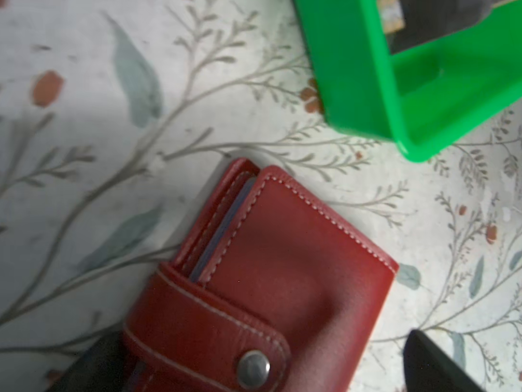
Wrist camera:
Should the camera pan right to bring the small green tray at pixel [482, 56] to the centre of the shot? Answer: Yes.
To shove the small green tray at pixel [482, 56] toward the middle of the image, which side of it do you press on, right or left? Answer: Right.
